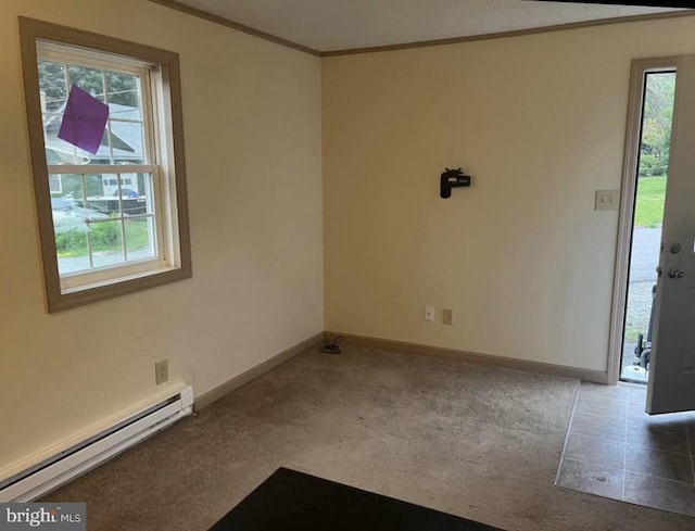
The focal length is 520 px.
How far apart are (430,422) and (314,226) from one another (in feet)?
6.39

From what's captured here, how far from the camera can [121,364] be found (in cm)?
274

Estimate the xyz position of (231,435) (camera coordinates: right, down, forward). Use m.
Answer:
(-0.65, 0.95, 2.93)

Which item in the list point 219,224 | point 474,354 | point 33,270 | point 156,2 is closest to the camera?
point 33,270

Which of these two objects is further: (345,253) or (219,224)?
(345,253)

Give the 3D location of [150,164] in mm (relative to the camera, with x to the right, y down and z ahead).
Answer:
(-1104, -566, 2941)

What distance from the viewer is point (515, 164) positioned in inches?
146

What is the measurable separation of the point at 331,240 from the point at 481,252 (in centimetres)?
127

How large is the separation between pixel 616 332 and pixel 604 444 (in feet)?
3.23

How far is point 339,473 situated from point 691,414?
2194 millimetres

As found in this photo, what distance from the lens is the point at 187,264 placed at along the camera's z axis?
309 centimetres

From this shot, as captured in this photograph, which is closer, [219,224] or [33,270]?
[33,270]

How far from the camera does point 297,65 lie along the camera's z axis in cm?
395

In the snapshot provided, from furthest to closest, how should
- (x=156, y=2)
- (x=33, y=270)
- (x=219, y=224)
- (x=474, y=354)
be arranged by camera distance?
(x=474, y=354) → (x=219, y=224) → (x=156, y=2) → (x=33, y=270)

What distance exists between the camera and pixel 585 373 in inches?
145

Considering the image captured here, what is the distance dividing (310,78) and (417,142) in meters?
0.99

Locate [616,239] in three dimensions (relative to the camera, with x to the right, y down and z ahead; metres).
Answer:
(1.78, -0.17, 3.48)

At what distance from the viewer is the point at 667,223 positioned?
9.67ft

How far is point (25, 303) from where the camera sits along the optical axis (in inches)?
89.2

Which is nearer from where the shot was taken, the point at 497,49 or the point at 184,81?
the point at 184,81

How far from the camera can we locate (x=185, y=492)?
242cm

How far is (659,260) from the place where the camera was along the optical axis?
302 centimetres

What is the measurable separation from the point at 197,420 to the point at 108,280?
3.27 ft
